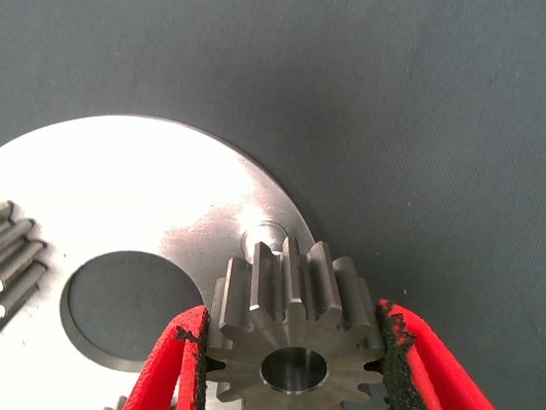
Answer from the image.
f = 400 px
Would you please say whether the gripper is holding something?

Yes, it is.

Give me the direct distance from the surface at (x=237, y=18) to the spot @ (x=292, y=344).

0.097 m

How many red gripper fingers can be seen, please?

There are two red gripper fingers.

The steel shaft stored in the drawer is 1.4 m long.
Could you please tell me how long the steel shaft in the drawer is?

The steel shaft in the drawer is 1.4 m long.

Please verify whether the lens is less than 0.2 m from the surface at (x=336, y=249).

yep

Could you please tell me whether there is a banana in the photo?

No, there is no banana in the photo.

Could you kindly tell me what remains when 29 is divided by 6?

The remainder is 5.

